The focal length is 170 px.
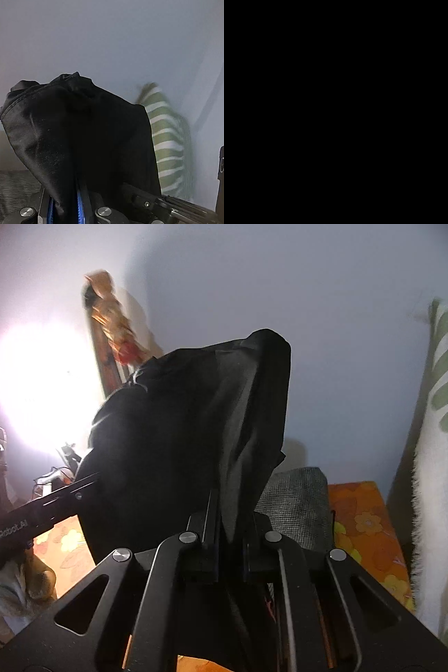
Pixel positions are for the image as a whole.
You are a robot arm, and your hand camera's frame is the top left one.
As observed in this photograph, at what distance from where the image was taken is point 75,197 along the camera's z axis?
0.304ft

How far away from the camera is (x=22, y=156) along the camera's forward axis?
0.09m

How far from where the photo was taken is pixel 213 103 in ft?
3.36

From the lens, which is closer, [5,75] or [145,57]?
[5,75]

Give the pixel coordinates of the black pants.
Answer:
[80, 132]

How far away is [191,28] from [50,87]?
0.75 meters

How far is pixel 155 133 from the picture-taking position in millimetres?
519

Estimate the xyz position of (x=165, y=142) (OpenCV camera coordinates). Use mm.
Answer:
(168, 86, 508)

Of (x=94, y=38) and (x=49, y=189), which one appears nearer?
(x=49, y=189)

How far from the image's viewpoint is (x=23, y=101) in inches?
4.11

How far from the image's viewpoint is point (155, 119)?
53.1 centimetres

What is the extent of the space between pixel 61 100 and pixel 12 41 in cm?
20.3

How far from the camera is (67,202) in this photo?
0.09 metres

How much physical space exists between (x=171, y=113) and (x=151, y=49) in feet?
0.71

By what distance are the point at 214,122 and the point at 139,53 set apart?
864 mm

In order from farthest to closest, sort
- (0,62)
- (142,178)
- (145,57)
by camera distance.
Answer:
1. (145,57)
2. (0,62)
3. (142,178)

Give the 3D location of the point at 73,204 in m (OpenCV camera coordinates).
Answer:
(-0.020, 0.054, 0.089)

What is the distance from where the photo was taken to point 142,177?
182 millimetres
